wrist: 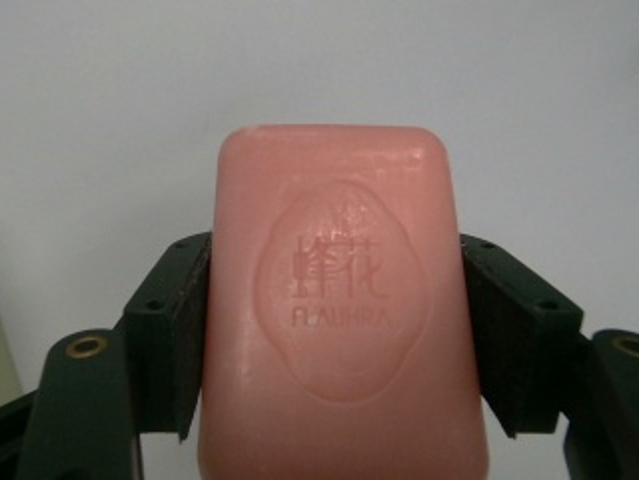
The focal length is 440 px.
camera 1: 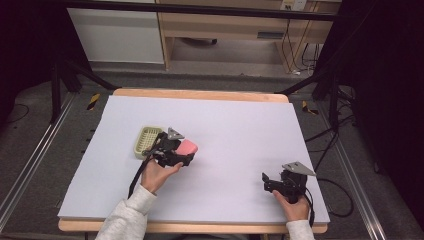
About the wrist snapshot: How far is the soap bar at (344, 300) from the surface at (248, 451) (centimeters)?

3.0

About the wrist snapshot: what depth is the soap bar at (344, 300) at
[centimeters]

8.0

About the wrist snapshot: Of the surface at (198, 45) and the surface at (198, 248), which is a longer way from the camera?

surface at (198, 45)

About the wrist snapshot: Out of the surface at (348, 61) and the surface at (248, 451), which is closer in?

surface at (248, 451)

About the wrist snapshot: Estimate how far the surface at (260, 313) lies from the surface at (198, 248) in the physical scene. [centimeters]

2.1

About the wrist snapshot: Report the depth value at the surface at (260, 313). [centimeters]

7.8

